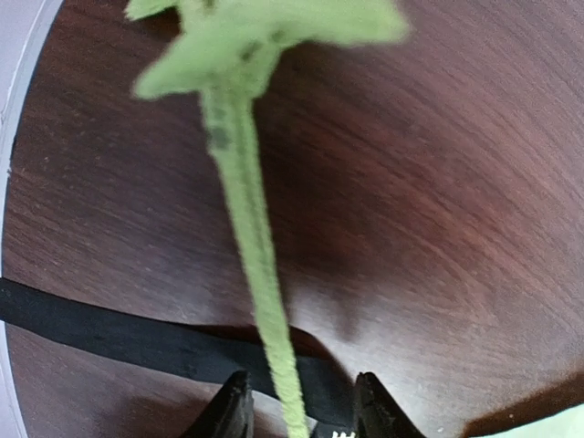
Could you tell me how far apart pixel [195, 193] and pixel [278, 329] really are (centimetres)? 5.1 cm
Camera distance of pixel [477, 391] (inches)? 4.6 in
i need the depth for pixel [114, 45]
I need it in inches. 2.8 in
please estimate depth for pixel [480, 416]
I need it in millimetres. 124 mm
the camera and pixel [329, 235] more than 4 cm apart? yes
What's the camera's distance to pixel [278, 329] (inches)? 3.9 in
